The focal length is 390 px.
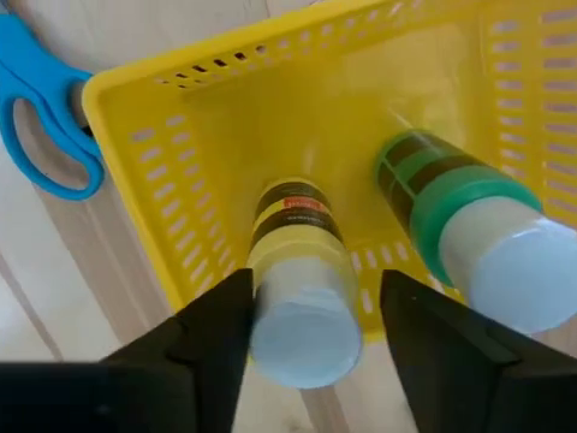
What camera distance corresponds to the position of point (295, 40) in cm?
12.3

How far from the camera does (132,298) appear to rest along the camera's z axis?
8.28 inches

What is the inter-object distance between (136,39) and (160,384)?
0.517ft

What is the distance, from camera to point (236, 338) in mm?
83

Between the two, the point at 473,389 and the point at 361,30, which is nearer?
the point at 473,389

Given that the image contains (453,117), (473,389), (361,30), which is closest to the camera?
(473,389)

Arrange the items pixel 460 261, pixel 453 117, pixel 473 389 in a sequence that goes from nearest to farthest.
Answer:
pixel 473 389, pixel 460 261, pixel 453 117

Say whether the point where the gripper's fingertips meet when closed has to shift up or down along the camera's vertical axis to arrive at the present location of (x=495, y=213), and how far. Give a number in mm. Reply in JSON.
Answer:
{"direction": "up", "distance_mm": 20}

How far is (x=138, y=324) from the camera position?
8.52 inches

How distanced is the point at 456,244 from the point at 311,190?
71 millimetres

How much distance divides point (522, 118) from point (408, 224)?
70 millimetres

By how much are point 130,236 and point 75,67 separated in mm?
81

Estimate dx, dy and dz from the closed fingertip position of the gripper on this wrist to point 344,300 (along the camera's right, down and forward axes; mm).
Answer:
(5, 0, -17)

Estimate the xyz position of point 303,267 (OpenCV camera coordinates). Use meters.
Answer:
(0.004, 0.013, 0.099)

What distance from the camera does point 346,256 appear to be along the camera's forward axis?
112 millimetres

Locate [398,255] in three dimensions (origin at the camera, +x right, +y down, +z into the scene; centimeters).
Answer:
(5.1, 1.8, 18.1)

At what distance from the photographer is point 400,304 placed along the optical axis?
0.09 metres

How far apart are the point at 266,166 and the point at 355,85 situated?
2.05 inches

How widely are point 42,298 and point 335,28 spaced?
20.4cm

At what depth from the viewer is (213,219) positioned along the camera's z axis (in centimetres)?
17.8

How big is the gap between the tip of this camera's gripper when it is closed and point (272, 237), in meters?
0.02

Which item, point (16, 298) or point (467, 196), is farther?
point (16, 298)

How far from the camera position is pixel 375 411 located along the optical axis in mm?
237

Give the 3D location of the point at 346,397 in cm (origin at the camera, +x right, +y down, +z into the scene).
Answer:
(3.5, 10.9, 23.4)

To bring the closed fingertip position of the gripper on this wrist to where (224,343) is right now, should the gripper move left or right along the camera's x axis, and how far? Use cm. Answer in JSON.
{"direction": "left", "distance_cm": 2.1}

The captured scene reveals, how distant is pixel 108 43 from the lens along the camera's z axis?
163 mm

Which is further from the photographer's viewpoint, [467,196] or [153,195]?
[153,195]
